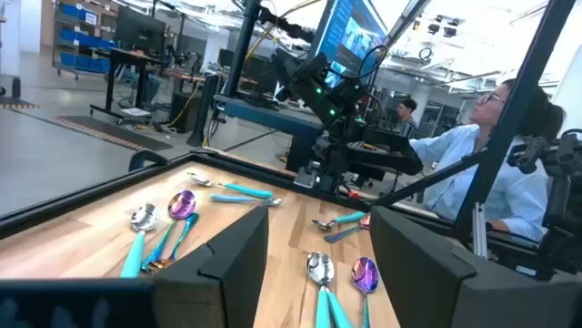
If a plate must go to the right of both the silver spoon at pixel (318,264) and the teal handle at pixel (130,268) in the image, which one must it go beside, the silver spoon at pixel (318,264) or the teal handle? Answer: The silver spoon.
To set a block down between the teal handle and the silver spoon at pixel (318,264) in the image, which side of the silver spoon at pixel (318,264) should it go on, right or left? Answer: Left.
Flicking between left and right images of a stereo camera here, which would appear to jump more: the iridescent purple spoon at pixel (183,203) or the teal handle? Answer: The teal handle.
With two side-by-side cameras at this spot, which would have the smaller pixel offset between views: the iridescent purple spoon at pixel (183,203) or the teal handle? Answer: The iridescent purple spoon.
